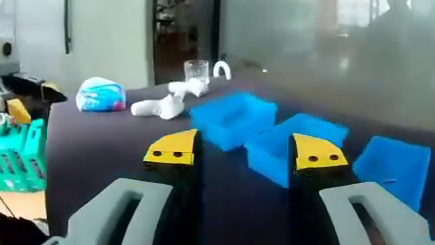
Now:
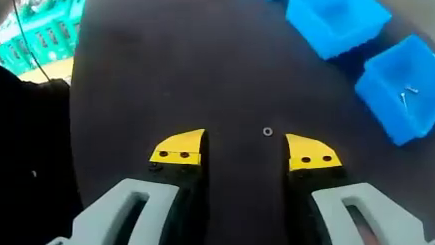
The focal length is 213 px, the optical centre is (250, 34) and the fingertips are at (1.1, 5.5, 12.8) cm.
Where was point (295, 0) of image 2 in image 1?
[253, 150]
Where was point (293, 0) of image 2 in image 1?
[252, 150]
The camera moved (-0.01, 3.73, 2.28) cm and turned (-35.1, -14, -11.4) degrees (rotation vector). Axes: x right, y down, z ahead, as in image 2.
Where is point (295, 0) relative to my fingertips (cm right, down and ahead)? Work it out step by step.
Match in image 1: (253, 150)
Lens distortion: too large to triangulate
Depth: about 31.6 cm
Right of the camera: about 6.9 cm
Down from the camera: about -5.2 cm
Offset = (right, down, depth) - fingertips = (6.9, -5.2, 31.6) - (1.1, 5.5, 12.8) = (5.8, -10.7, 18.8) cm
Is that point where the fingertips would close? no
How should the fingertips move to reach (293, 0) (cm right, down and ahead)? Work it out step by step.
Match in image 1: (252, 150)
Lens distortion: too large to triangulate
Depth: about 32.2 cm
Right of the camera: about 6.7 cm
Down from the camera: about -5.3 cm
Offset = (right, down, depth) - fingertips = (6.7, -5.3, 32.2) - (1.1, 5.5, 12.8) = (5.6, -10.8, 19.4) cm
Is that point where the fingertips would close? no
